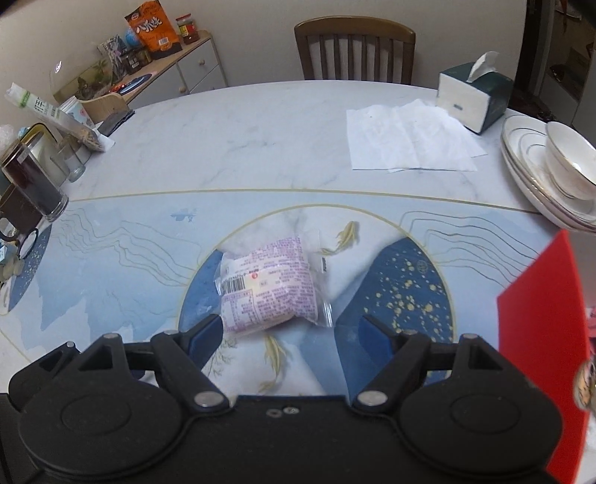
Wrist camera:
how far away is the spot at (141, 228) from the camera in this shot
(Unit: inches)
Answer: about 12.6 in
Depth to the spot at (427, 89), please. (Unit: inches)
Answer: about 15.9 in
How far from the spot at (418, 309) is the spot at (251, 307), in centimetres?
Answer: about 13.8 cm
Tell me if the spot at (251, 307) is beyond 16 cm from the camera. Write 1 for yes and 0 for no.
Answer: 1
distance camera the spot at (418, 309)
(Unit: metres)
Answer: about 0.215 m
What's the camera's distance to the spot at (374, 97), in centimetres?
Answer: about 39.8 cm
